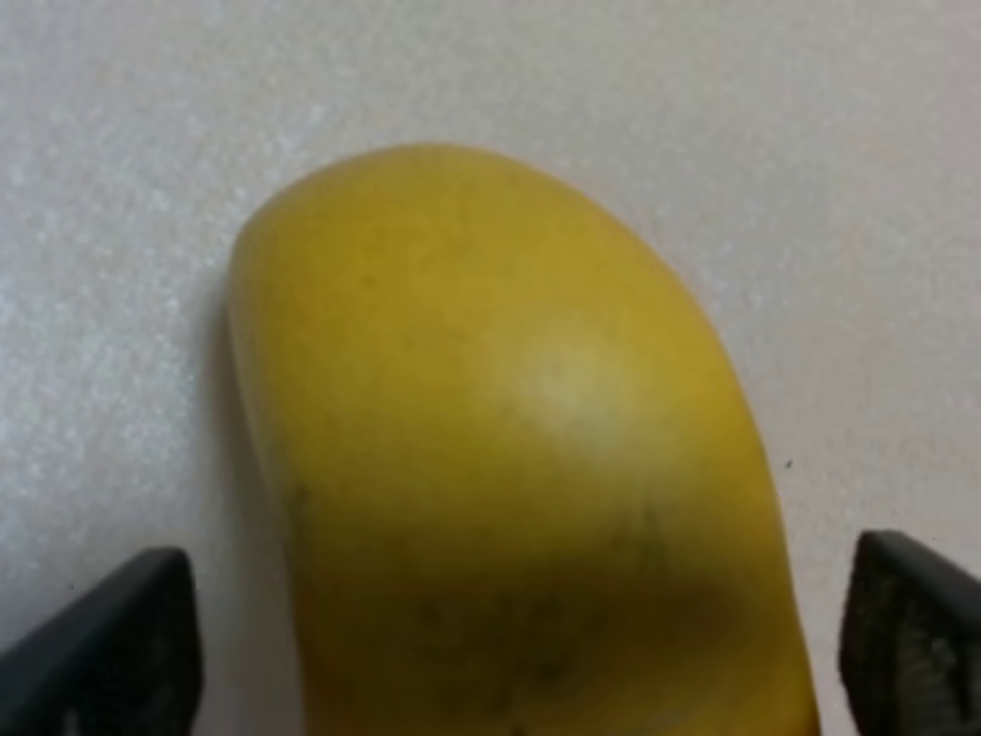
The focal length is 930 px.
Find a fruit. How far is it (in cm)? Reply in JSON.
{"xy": [506, 462], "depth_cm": 8.6}
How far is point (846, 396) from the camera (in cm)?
14.7
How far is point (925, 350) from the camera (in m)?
0.147
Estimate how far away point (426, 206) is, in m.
0.093
